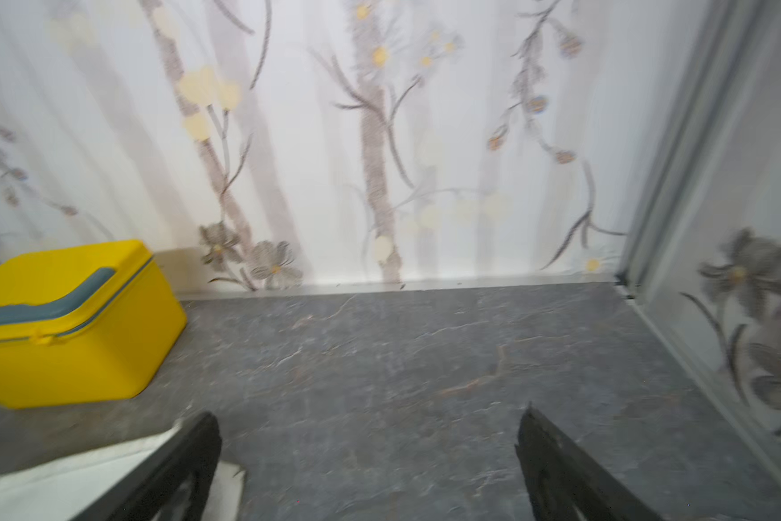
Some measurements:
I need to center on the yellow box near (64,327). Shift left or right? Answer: The yellow box near (64,327)? left.
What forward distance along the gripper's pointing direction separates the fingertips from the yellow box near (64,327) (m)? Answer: Roughly 0.203 m.
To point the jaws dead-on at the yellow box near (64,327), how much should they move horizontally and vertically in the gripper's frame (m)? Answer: Move 0.334 m to the left and 0.124 m down.
